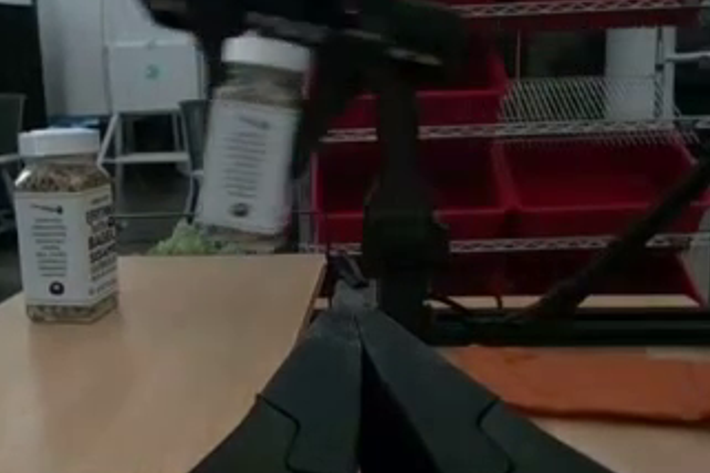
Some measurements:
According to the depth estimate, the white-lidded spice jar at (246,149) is 362 mm from the camera.
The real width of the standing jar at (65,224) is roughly 52 mm.
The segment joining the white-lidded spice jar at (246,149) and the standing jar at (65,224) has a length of 113 mm.
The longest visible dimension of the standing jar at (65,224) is 106 mm.
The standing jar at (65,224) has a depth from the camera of 393 mm.
